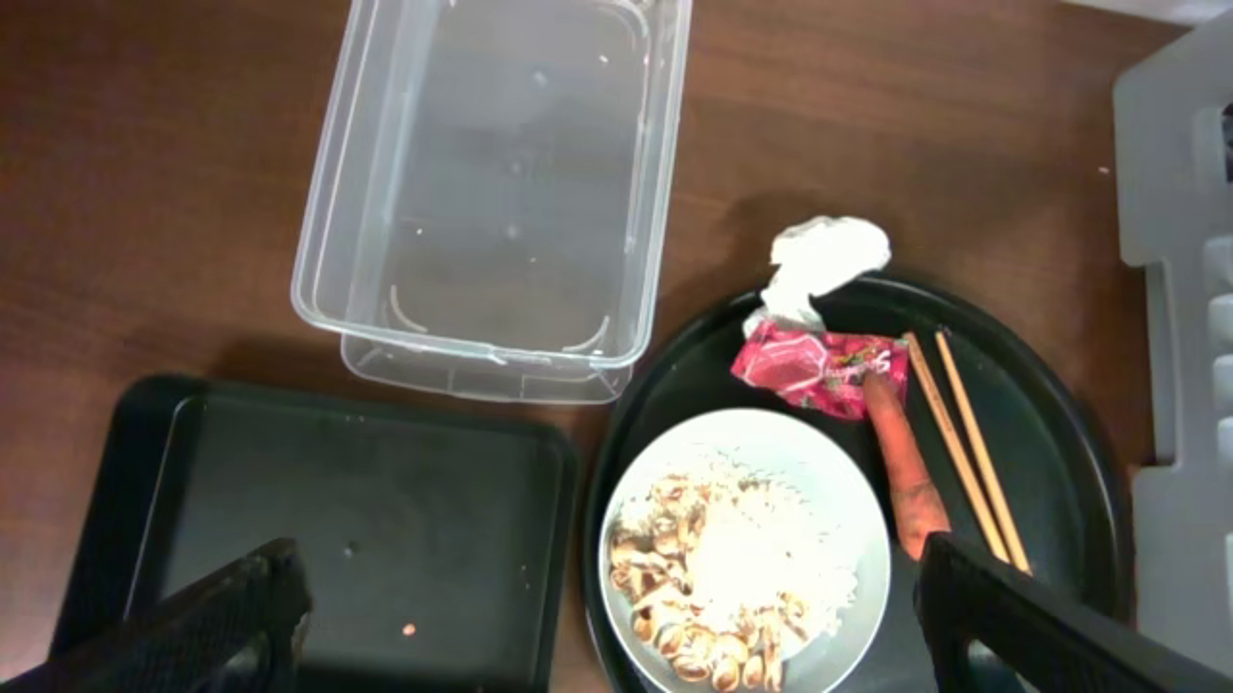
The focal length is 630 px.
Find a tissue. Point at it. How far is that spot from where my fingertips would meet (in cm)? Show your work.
Where the fingertips would meet: pixel (611, 570), depth ≈ 9.5 cm
Tissue: pixel (825, 260), depth ≈ 41.2 cm
Ahead = object depth - fingertip depth = 41.2 - 9.5 = 31.7 cm
Right of the fingertips ≈ 13.8 cm
Down from the fingertips ≈ -9.2 cm
Distance = √(ahead² + right² + down²) = √(31.7² + 13.8² + (-9.2)²) = 35.8 cm
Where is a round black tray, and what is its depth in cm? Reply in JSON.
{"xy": [1058, 453], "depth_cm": 43.9}
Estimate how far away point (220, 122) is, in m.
0.436
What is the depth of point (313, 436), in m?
0.400
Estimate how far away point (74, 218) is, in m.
0.416
